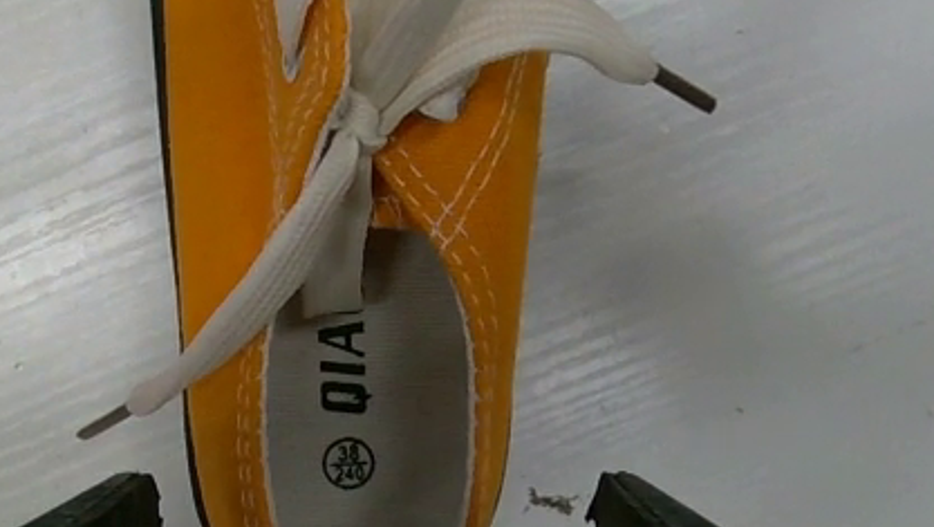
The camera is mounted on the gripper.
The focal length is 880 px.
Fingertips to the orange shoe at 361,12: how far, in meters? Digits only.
0.075
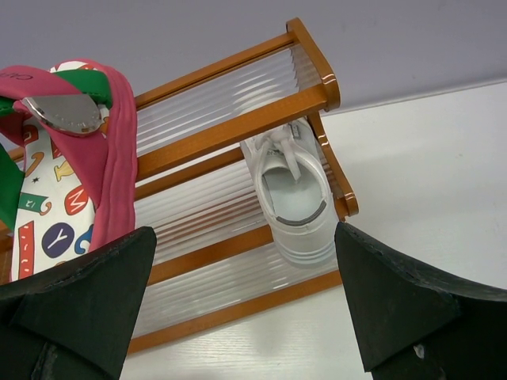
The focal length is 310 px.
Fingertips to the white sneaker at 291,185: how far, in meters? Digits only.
0.162
